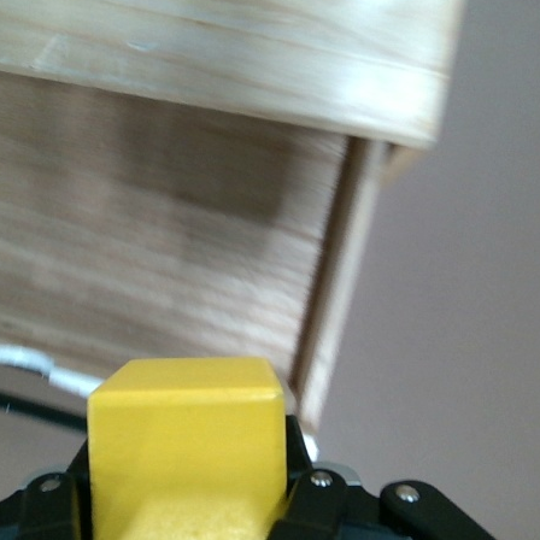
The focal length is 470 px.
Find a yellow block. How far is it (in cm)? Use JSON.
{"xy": [186, 433], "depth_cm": 11.6}
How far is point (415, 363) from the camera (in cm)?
40.6
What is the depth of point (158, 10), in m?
0.217
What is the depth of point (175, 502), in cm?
11.5
